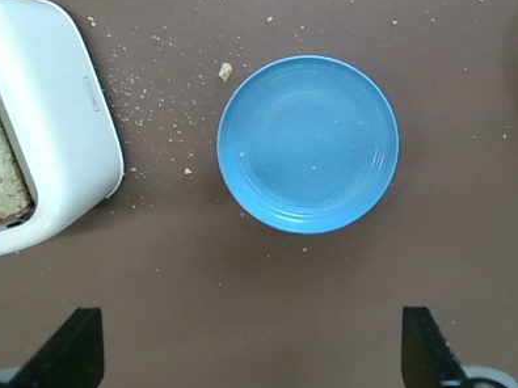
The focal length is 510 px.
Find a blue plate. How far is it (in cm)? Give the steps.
Position in the image: (306, 133)
Opposite edges: (218, 144), (398, 144)
Apparent size = 398 − 218 = 180 px
Real size ≈ 19.7 cm
Distance from the camera = focal length × real size / apparent size = 510 × 19.7 / 180 = 55.8 cm
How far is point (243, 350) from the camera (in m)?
0.617
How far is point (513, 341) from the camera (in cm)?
61.7
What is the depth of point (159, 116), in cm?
57.1
